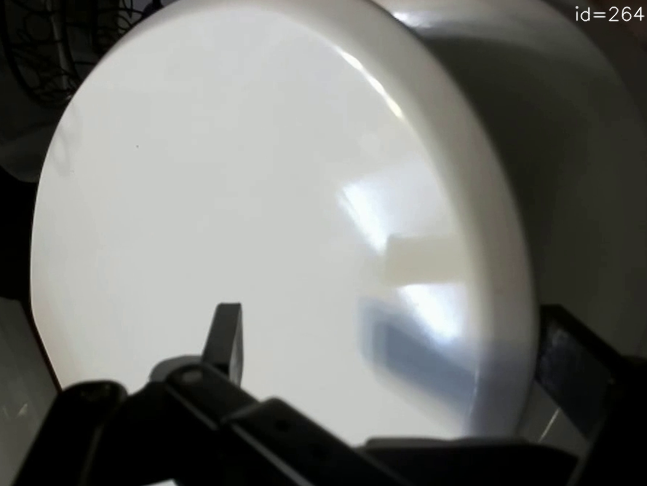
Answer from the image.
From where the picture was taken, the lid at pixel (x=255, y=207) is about 7.4 inches away.
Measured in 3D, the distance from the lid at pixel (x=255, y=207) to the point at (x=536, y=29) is 5.2 inches.
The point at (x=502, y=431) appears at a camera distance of 6.1 inches.
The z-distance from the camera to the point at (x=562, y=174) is 8.3 inches.
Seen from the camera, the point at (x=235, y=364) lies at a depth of 5.2 inches.
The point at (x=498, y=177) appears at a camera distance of 5.8 inches.
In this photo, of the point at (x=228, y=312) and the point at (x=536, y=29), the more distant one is the point at (x=536, y=29).
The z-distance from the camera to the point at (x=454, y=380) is 6.2 inches.
